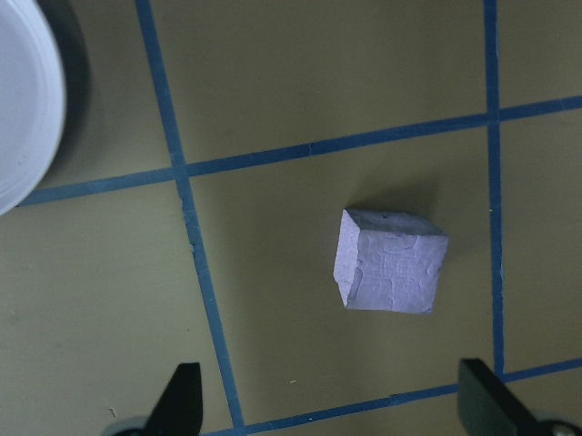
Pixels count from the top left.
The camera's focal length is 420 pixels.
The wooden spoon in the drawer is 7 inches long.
Input: Report the depth value at the surface at x=240, y=262.
Output: Roughly 34.2 cm.
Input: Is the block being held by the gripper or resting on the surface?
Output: The block is resting on the surface, not held by the gripper.
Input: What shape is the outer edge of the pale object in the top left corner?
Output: Round, curved
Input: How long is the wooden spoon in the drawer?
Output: The wooden spoon in the drawer is 7 inches long.
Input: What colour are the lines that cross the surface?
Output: Blue
Input: which of the purple block at x=392, y=263 and the surface at x=301, y=267 does the camera see from farther away
Output: The surface at x=301, y=267.
